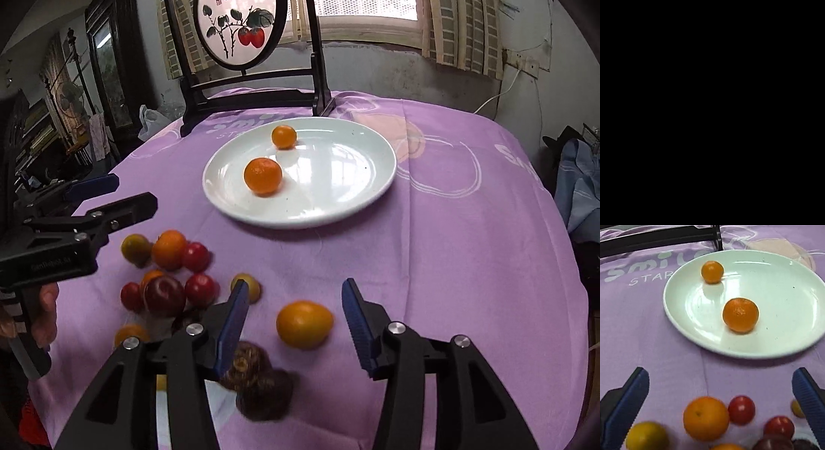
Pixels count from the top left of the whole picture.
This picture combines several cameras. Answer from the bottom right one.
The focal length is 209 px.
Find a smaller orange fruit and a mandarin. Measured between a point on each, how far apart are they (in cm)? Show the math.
Smaller orange fruit: at (713, 272), depth ≈ 34.2 cm
Mandarin: at (739, 313), depth ≈ 25.3 cm
Gap across the image ≈ 7.7 cm
Depth gap = 34.2 − 25.3 = 8.9 cm
Straight-line distance = √(gap across the image² + depth gap²) = √(7.7² + 8.9²) = 11.8 cm
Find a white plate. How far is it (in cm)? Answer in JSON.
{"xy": [787, 300], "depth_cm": 32.1}
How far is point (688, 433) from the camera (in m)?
0.166
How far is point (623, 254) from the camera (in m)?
0.450
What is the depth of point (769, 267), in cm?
37.8
